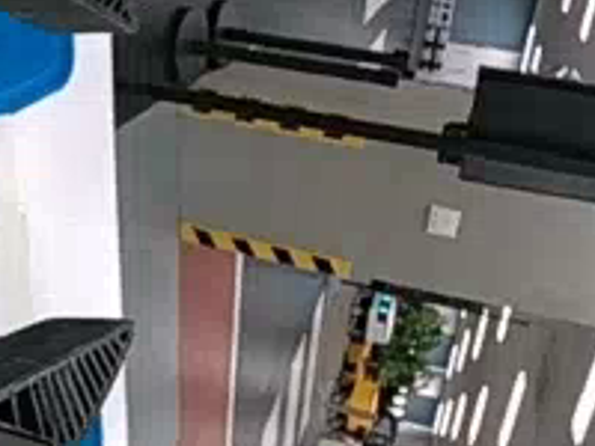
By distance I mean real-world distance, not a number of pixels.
<question>How long would a straight line from the spot at (489, 159) to the spot at (278, 414) be?</question>
<answer>I get 534cm.</answer>
<question>Please determine how far apart the spot at (385, 310) and the spot at (536, 170) are.</question>
<answer>My estimate is 849cm.</answer>
<question>Guess how far the spot at (385, 310) is from the lens.</question>
<answer>About 1006cm from the camera.</answer>
<question>Which would the camera see as farther away: the spot at (536, 170) or the spot at (498, 4)?</question>
<answer>The more distant is the spot at (498, 4).</answer>
<question>Straight-line distance, the spot at (498, 4) to the spot at (474, 141)?</question>
<answer>The distance is about 1043cm.</answer>
<question>Tell me how far into the scene the spot at (489, 159) sits, measured from the camera.</question>
<answer>169cm or so.</answer>
